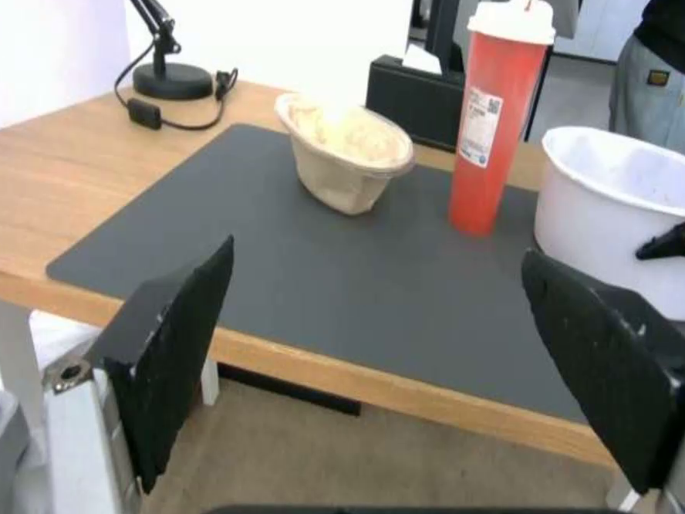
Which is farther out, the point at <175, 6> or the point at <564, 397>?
the point at <175, 6>
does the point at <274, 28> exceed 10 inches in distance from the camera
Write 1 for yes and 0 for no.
1
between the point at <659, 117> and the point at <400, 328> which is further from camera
the point at <659, 117>
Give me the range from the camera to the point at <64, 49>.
35.6 inches
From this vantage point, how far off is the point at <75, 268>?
12.2 inches
